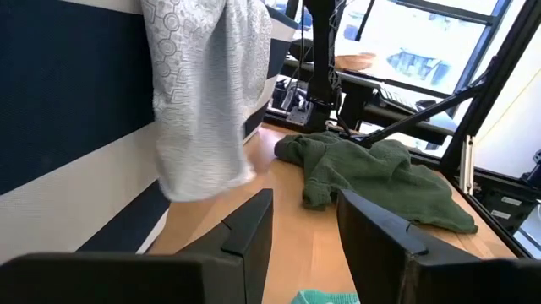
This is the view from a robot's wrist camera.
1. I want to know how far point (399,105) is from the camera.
93 centimetres.
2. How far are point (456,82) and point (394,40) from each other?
69 centimetres.
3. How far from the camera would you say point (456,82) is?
247 centimetres.
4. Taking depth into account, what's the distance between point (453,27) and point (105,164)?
290 centimetres.
